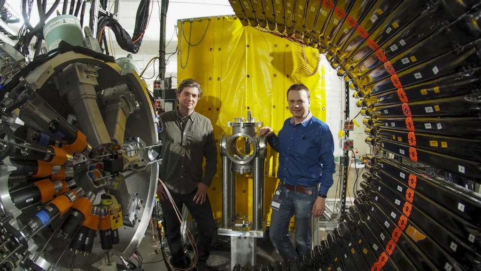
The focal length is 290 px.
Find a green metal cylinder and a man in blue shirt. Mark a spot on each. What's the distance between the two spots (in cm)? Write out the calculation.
Green metal cylinder: at (63, 31), depth ~ 153.7 cm
Man in blue shirt: at (299, 172), depth ~ 214.2 cm
Difference in the image plane ~ 158.6 cm
Depth difference = 214.2 - 153.7 = 60.5 cm
Total distance = sqrt(difference in the image plane**2 + depth difference**2) = sqrt(158.6**2 + 60.5**2) = 169.7 cm
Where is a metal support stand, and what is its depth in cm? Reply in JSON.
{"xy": [345, 155], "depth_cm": 256.0}
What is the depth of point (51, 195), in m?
1.310
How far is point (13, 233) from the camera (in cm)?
110.6
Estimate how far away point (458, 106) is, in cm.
104.7
